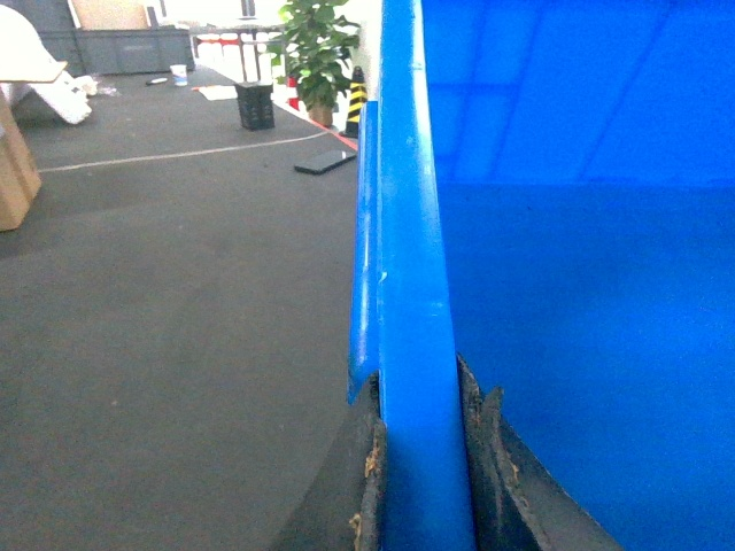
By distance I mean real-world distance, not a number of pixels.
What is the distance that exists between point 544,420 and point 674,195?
0.201 meters

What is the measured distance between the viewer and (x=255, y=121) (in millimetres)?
1453

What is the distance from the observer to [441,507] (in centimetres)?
7.7

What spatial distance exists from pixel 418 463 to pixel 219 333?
1.852 feet

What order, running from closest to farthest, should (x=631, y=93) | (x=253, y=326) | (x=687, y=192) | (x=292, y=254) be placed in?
(x=631, y=93)
(x=687, y=192)
(x=253, y=326)
(x=292, y=254)

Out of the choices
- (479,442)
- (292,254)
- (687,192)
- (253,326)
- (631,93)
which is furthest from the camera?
(292,254)

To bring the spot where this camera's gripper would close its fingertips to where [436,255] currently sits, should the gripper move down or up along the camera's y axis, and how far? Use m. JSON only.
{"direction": "up", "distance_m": 0.029}

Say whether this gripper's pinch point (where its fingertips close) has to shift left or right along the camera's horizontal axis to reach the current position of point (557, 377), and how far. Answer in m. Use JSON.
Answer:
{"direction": "right", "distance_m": 0.089}

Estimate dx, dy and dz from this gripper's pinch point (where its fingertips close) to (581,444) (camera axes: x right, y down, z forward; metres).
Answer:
(0.094, 0.059, 0.136)

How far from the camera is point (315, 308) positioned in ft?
2.139

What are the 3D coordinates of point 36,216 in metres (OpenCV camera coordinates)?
(-0.673, -0.134, 0.910)

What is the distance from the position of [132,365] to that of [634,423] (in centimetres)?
52.4

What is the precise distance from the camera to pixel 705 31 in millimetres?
236

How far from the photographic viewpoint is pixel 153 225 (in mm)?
881

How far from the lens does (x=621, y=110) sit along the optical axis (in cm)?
27.7

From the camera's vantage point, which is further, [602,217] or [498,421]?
[602,217]

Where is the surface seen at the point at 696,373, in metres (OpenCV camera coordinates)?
(0.178, 0.050, 0.261)

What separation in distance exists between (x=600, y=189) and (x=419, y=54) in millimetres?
222

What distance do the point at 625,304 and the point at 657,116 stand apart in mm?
116

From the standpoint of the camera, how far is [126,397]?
50.1 cm

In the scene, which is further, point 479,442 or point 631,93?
point 631,93

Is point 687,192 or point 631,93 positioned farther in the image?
point 687,192

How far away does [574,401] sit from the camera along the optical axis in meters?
0.249

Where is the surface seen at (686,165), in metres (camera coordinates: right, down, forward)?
(0.212, -0.082, 0.322)

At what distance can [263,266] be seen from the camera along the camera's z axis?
75.4 cm

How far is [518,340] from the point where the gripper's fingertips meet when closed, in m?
0.183

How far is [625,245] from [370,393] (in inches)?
10.82
